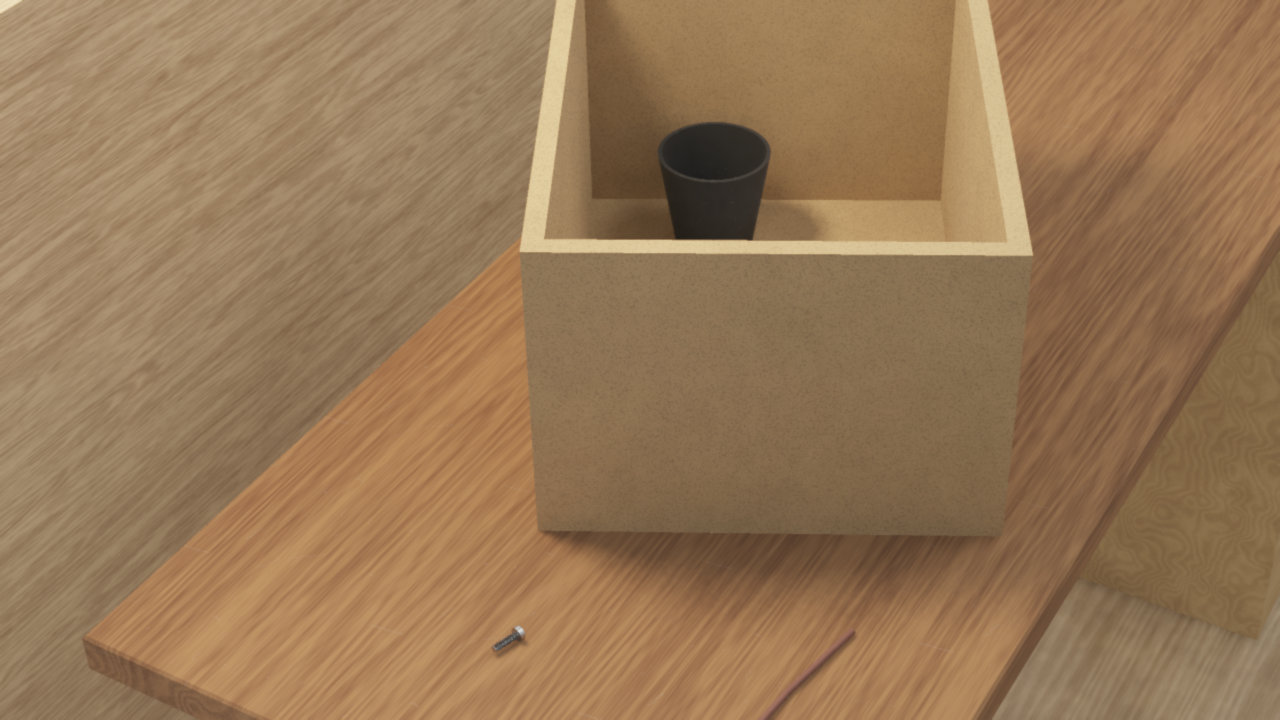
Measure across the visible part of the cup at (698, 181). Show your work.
Real size ≈ 7.5 cm
Endpoints: (663, 181), (764, 181)
Apparent size = 764 − 663 = 101 px
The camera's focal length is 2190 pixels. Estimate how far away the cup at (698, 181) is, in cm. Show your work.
Depth = focal length × real size / apparent size = 2190 × 7.5 / 101 = 162.6 cm
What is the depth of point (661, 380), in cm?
134.2
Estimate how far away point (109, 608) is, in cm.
171.8
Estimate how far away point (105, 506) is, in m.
1.674
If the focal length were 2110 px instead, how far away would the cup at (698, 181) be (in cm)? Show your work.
Depth = focal length × real size / apparent size = 2110 × 7.5 / 101 = 156.7 cm
